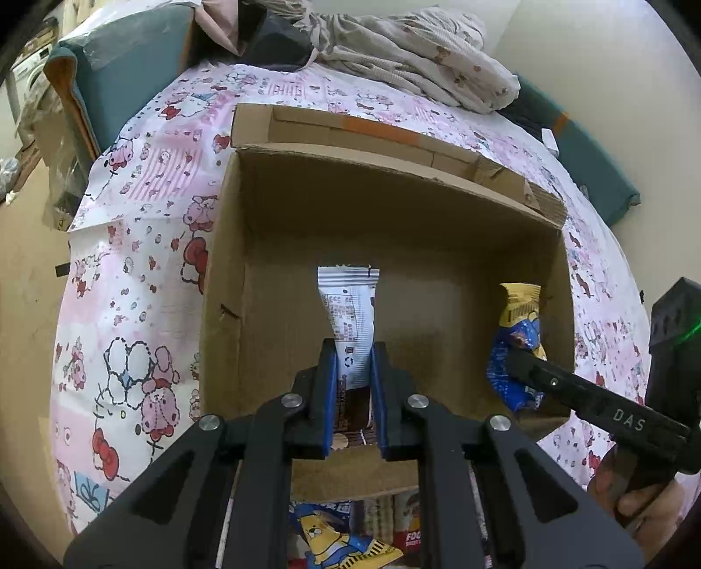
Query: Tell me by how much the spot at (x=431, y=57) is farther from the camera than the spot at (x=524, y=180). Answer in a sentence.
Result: The extra depth of the spot at (x=431, y=57) over the spot at (x=524, y=180) is 36.0 centimetres.
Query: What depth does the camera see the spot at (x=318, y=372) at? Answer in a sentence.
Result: Looking through the camera, the spot at (x=318, y=372) is about 9.5 centimetres away.
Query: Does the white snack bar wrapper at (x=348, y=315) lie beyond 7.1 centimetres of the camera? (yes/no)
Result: yes
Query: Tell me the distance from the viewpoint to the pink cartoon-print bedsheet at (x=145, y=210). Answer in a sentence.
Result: Along the camera's viewing axis, the pink cartoon-print bedsheet at (x=145, y=210) is 23.3 centimetres out.
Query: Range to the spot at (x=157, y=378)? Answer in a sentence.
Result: The distance from the camera to the spot at (x=157, y=378) is 17.7 centimetres.
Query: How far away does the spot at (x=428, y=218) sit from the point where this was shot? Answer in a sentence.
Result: From the viewpoint of this photo, the spot at (x=428, y=218) is 20.4 centimetres away.
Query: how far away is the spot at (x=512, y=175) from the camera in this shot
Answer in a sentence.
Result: By my estimate, the spot at (x=512, y=175) is 27.1 centimetres from the camera.
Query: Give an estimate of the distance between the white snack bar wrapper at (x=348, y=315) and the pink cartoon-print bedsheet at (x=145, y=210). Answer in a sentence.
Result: Measured in 3D, the distance from the white snack bar wrapper at (x=348, y=315) to the pink cartoon-print bedsheet at (x=145, y=210) is 27.7 centimetres.
